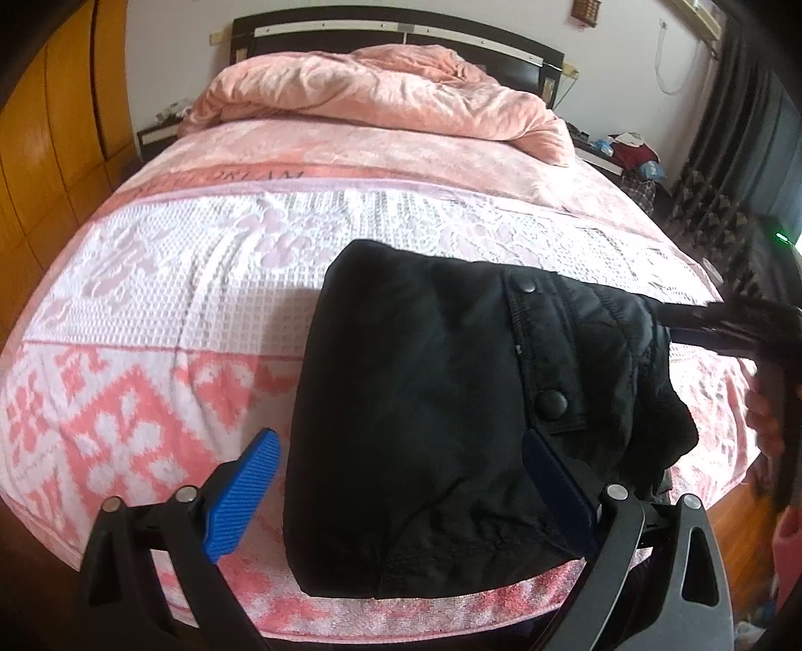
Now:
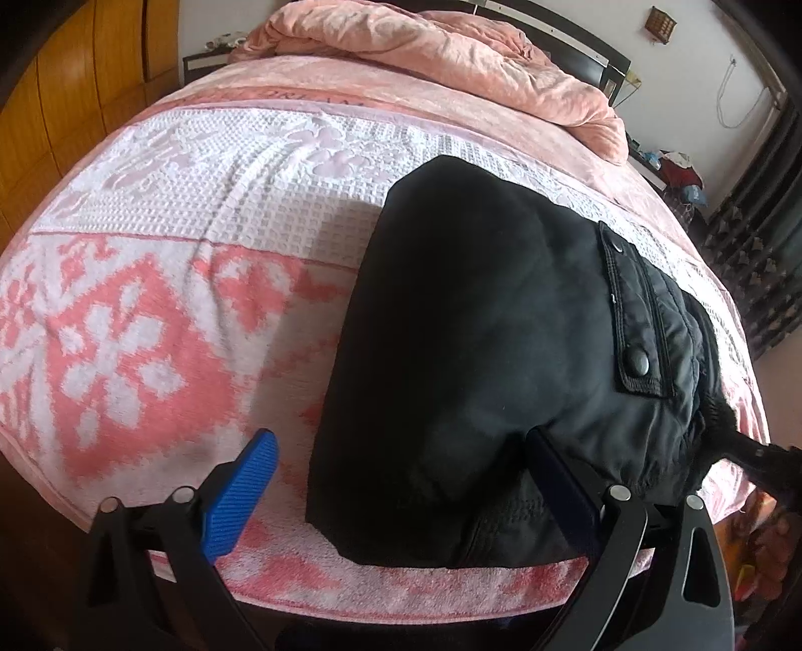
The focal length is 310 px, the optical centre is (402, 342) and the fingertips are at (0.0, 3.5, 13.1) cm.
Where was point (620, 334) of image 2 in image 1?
[529, 384]
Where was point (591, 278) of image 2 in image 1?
[493, 334]
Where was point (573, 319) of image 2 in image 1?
[469, 387]
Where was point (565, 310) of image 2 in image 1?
[460, 381]
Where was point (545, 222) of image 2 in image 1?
[441, 292]
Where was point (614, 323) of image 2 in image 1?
[522, 374]
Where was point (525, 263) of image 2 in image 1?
[418, 345]
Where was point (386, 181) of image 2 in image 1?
[326, 260]
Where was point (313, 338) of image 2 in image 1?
[278, 425]
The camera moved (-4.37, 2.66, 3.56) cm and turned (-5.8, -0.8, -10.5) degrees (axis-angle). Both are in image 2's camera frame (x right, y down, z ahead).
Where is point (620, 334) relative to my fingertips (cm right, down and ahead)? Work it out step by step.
In image 1: (529, 384)
Lens distortion: too large to triangulate
Depth ≈ 14.1 cm
Right of the camera ≈ 12.1 cm
Down from the camera ≈ -0.5 cm
From the fingertips = (right, down, depth) - fingertips = (12.1, -0.5, 14.1) - (0.0, 3.5, 13.1) = (12.1, -4.0, 1.0) cm
Would the fingertips close on that exact spot? no
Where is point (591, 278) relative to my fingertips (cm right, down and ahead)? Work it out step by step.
In image 1: (493, 334)
Lens distortion: too large to triangulate
Depth ≈ 14.9 cm
Right of the camera ≈ 10.7 cm
Down from the camera ≈ -3.7 cm
From the fingertips = (right, down, depth) - fingertips = (10.7, -3.7, 14.9) - (0.0, 3.5, 13.1) = (10.7, -7.2, 1.8) cm
Would the fingertips close on that exact spot? no
